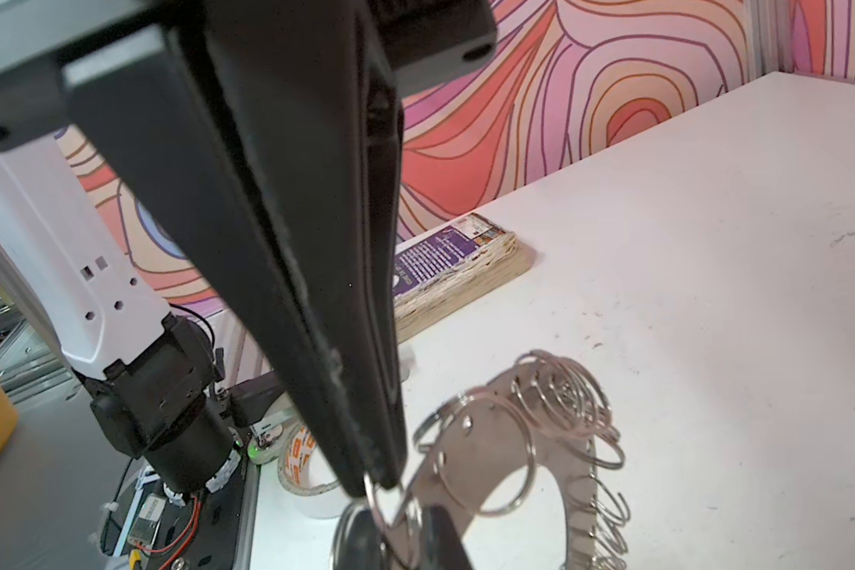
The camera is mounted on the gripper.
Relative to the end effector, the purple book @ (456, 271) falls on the right.
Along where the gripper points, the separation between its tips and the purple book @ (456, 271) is 39.6 centimetres.
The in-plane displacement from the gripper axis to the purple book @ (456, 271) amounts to 5.4 centimetres right and 17.7 centimetres down.
